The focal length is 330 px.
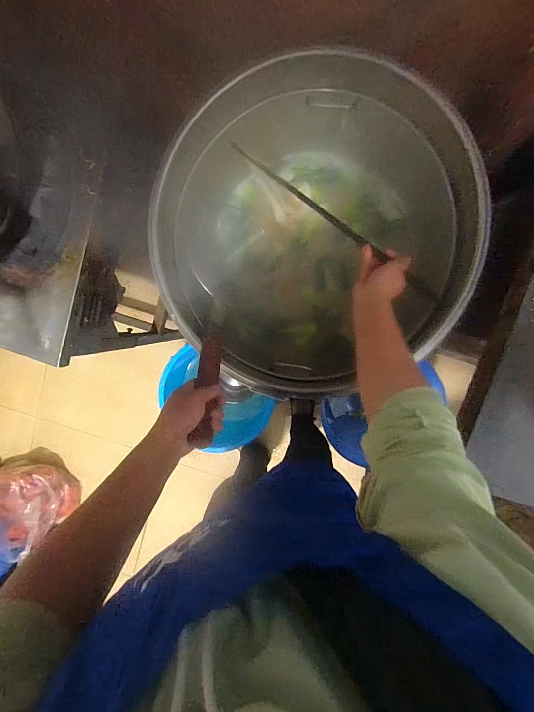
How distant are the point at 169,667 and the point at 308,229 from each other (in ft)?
2.467

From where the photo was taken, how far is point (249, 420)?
1.041 m

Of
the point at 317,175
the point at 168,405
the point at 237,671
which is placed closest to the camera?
the point at 237,671

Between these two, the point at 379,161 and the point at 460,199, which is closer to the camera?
the point at 460,199

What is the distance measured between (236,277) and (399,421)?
0.539m

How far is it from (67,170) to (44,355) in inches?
13.50

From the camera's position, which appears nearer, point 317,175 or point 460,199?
point 460,199

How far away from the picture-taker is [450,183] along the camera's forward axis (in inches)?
20.68

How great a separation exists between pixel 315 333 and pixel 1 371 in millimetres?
1468

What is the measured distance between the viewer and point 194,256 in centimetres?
73.0

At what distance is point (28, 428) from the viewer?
151.4 cm

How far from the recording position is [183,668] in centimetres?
18.5

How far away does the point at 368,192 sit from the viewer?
738 millimetres

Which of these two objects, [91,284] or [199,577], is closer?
[199,577]

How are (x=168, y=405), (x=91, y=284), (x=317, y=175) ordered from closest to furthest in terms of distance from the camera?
(x=168, y=405) → (x=91, y=284) → (x=317, y=175)

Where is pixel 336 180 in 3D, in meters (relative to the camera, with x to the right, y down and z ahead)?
(0.157, -0.398, 0.740)

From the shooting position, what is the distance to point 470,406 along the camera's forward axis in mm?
483

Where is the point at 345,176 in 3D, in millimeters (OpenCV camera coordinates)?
(176, -402, 731)

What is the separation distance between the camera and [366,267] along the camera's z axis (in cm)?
52.7

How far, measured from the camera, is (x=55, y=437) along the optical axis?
1.576 metres

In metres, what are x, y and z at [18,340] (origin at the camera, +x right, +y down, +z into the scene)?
(-0.499, -0.031, 0.656)

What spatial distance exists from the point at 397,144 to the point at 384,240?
191 mm

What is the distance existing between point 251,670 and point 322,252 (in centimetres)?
72.4
